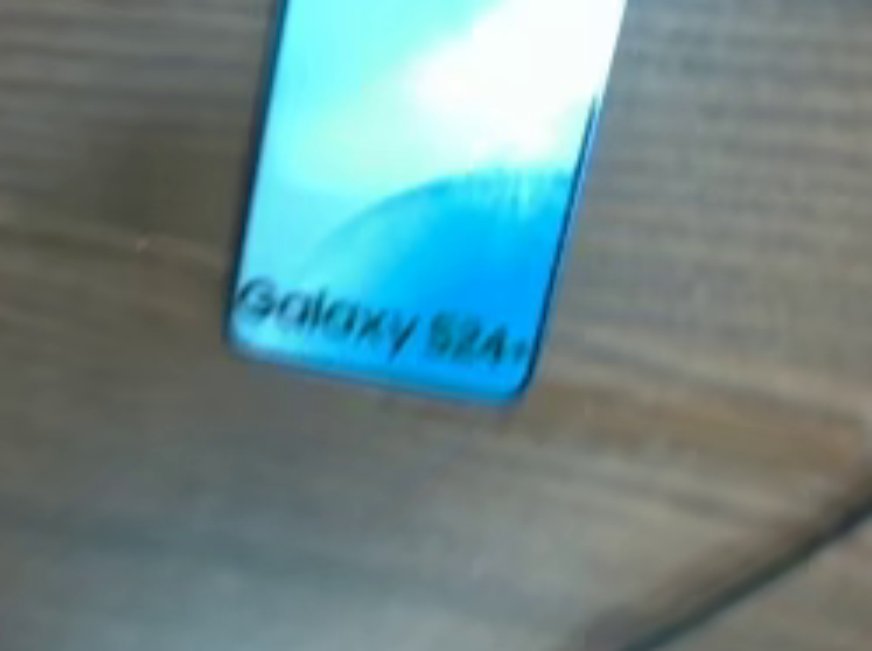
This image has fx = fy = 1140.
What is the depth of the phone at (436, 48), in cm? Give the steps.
Actual size ≈ 7.4 cm
Edge pixels: (279, 19), (606, 80)
Size in pixels = √((606 − 279)² + (80 − 19)²) = 333 px
Distance from the camera = focal length × actual size ÷ size in pixels = 1140 × 7.4 ÷ 333 = 25.3 cm
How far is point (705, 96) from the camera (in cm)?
26.5
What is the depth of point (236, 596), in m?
0.30
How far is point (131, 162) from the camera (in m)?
0.27
